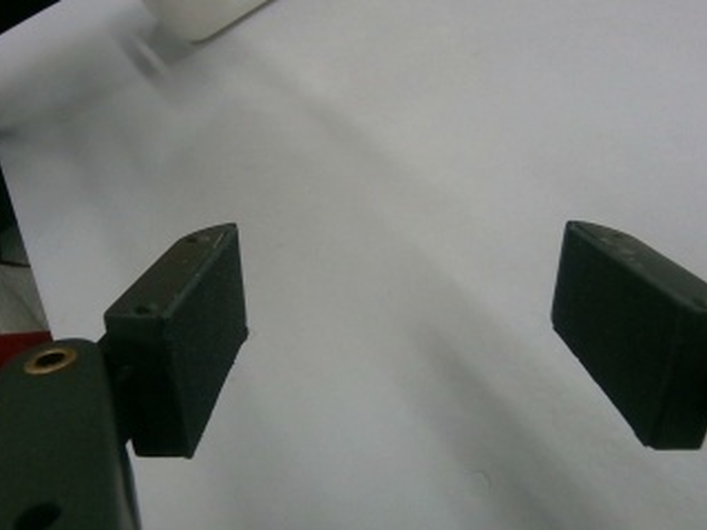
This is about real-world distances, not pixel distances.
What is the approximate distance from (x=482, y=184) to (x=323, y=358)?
0.097 m

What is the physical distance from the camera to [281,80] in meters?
0.288

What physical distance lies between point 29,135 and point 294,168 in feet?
0.742

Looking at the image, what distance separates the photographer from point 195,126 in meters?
0.286

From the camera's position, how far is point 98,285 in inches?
9.05

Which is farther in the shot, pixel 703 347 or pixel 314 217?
pixel 314 217

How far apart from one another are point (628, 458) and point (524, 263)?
7.1cm

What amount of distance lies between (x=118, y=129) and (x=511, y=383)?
0.285 m

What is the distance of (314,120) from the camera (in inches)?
10.10

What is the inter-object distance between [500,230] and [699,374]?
117mm

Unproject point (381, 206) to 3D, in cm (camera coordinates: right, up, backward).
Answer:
(1.2, 2.5, -20.8)

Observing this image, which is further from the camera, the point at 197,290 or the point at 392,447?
the point at 392,447

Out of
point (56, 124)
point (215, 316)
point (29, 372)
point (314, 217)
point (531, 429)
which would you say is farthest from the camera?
point (56, 124)

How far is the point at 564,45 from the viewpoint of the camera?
0.779 feet

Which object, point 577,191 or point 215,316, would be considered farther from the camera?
point 577,191

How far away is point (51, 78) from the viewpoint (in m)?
0.384

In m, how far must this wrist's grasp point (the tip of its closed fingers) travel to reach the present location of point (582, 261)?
0.039

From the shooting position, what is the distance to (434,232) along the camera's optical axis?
0.631 feet

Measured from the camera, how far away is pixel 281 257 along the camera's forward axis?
0.207m

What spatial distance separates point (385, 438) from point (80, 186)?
0.779 feet

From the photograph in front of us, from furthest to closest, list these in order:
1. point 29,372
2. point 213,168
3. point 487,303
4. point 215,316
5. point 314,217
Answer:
point 213,168 > point 314,217 > point 487,303 > point 215,316 > point 29,372

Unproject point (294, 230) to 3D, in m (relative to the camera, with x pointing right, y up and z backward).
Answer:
(-0.026, 0.015, -0.215)

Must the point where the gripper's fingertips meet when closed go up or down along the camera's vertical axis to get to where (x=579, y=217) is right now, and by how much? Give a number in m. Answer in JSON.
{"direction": "up", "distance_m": 0.024}

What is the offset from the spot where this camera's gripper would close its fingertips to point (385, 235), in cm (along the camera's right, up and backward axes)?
(0.2, 1.9, -8.7)

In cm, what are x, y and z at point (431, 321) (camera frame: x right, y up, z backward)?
(2.8, -2.0, -17.0)

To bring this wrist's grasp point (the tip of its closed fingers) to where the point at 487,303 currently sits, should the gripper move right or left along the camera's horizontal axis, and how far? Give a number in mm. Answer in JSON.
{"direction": "right", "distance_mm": 35}

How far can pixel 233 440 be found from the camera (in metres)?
0.165
